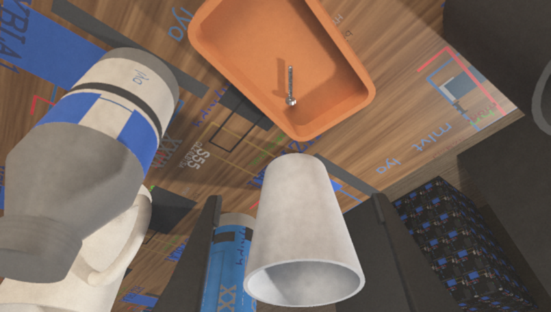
I'd like the distance from the camera to the surface at 409,72. (Unit: centimeters) No need to be exact. -> Around 19 centimetres
How much distance lies between the mug at 87,268 and the bottle at 83,163, point to point in centimeters? No need to be exact. -> Around 13 centimetres
How far from the camera would you say the mug at 87,268 is in centimeters? No need to be exact. -> Around 20 centimetres
Depth of the bottle at 83,163 from the viewer in centimeters? No need to be exact. -> Around 12 centimetres
